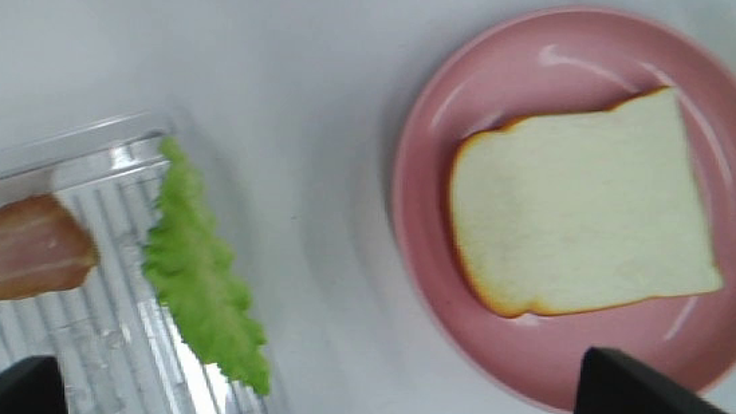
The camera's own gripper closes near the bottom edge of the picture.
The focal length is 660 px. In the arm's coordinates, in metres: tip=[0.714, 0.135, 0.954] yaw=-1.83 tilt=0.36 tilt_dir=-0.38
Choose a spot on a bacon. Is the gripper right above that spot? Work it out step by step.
Bacon: pixel (26, 248)
Where the gripper would land: (289, 283)
Gap right in the picture ≈ -0.131 m
Gap up in the picture ≈ 0.017 m
Picture right, in the arm's axes = (cos(yaw), sin(yaw)) = (cos(-1.83), sin(-1.83)) = (-0.256, -0.967)
Picture up, in the arm's axes = (-sin(yaw), cos(yaw)) = (0.967, -0.256)
Move = gap right · picture right + gap up · picture up = -0.131 · (-0.256, -0.967) + 0.017 · (0.967, -0.256) = (0.050, 0.122) m
New position = tip + move = (0.714, 0.135) + (0.050, 0.122) = (0.764, 0.257) m
Distance to move = √(0.050² + 0.122²) = 0.132 m
Lined up (within 0.02 m)? 0.132 ≥ 0.02, so no
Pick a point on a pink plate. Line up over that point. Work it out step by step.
Pink plate: pixel (581, 59)
Where the gripper would land: (289, 283)
Gap right in the picture ≈ 0.154 m
Gap up in the picture ≈ 0.124 m
Picture right, in the arm's axes = (cos(yaw), sin(yaw)) = (cos(-1.83), sin(-1.83)) = (-0.256, -0.967)
Picture up, in the arm's axes = (-sin(yaw), cos(yaw)) = (0.967, -0.256)
Move = gap right · picture right + gap up · picture up = 0.154 · (-0.256, -0.967) + 0.124 · (0.967, -0.256) = (0.080, -0.181) m
New position = tip + move = (0.714, 0.135) + (0.080, -0.181) = (0.794, -0.046) m
Distance to move = √(0.080² + (-0.181)²) = 0.198 m
Lined up before moving (within 0.02 m)? 0.198 ≥ 0.02, so no
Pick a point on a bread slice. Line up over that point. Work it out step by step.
Bread slice: pixel (578, 215)
Where the gripper would land: (289, 283)
Gap right in the picture ≈ 0.143 m
Gap up in the picture ≈ 0.039 m
Picture right, in the arm's axes = (cos(yaw), sin(yaw)) = (cos(-1.83), sin(-1.83)) = (-0.256, -0.967)
Picture up, in the arm's axes = (-sin(yaw), cos(yaw)) = (0.967, -0.256)
Move = gap right · picture right + gap up · picture up = 0.143 · (-0.256, -0.967) + 0.039 · (0.967, -0.256) = (0.001, -0.148) m
New position = tip + move = (0.714, 0.135) + (0.001, -0.148) = (0.715, -0.013) m
Distance to move = √(0.001² + (-0.148)²) = 0.148 m
Lined up before moving (within 0.02 m)? 0.148 ≥ 0.02, so no
